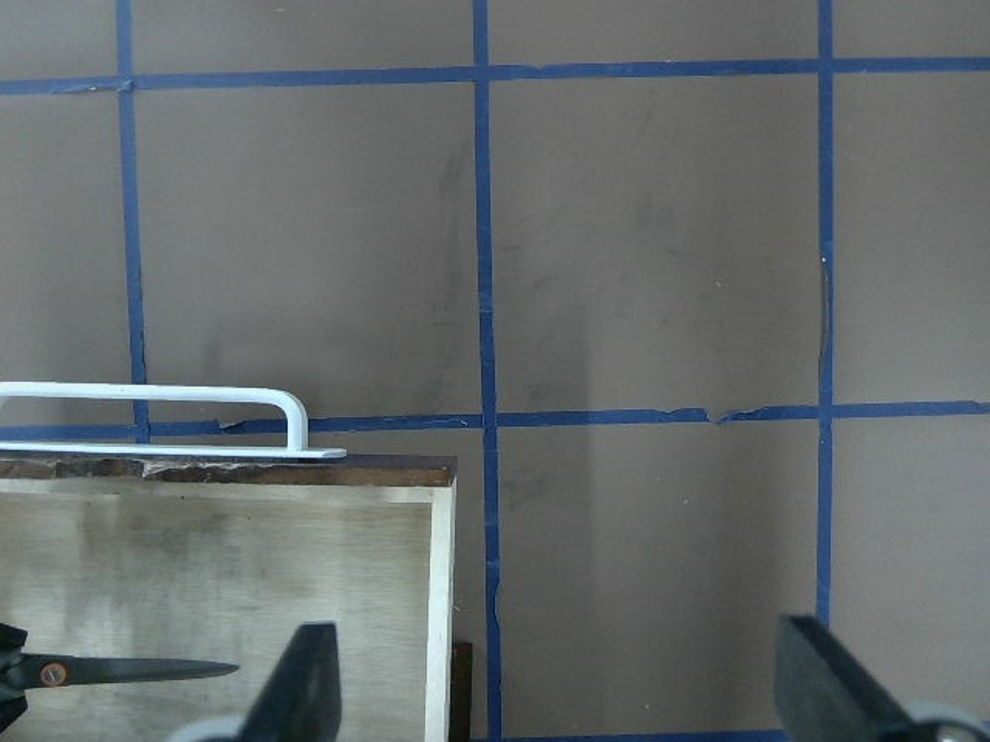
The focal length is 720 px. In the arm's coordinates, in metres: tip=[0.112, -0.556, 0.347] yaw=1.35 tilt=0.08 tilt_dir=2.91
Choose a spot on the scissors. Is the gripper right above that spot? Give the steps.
Scissors: at (22, 671)
Spot straight below the gripper: (516, 446)
Gap right in the picture ≈ -0.225 m
Gap up in the picture ≈ -0.074 m
Picture right, in the arm's axes = (cos(yaw), sin(yaw)) = (cos(1.35), sin(1.35)) = (0.219, 0.976)
Picture up, in the arm's axes = (-sin(yaw), cos(yaw)) = (-0.976, 0.219)
Move = gap right * picture right + gap up * picture up = -0.225 * (0.219, 0.976) + (-0.074) * (-0.976, 0.219) = (0.023, -0.236) m
Target = tip + move = (0.112, -0.556) + (0.023, -0.236) = (0.135, -0.792) m
Length of the move = sqrt(0.023^2 + (-0.236)^2) = 0.237 m
Lined up (within 0.02 m)? 0.237 >= 0.02, so no
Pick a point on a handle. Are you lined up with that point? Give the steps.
Handle: at (50, 390)
Spot straight below the gripper: (516, 446)
Gap right in the picture ≈ -0.233 m
Gap up in the picture ≈ 0.050 m
Picture right, in the arm's axes = (cos(yaw), sin(yaw)) = (cos(1.35), sin(1.35)) = (0.219, 0.976)
Picture up, in the arm's axes = (-sin(yaw), cos(yaw)) = (-0.976, 0.219)
Move = gap right * picture right + gap up * picture up = -0.233 * (0.219, 0.976) + 0.050 * (-0.976, 0.219) = (-0.100, -0.216) m
Target = tip + move = (0.112, -0.556) + (-0.100, -0.216) = (0.012, -0.772) m
Length of the move = sqrt((-0.100)^2 + (-0.216)^2) = 0.238 m
Lined up (within 0.02 m)? 0.238 >= 0.02, so no
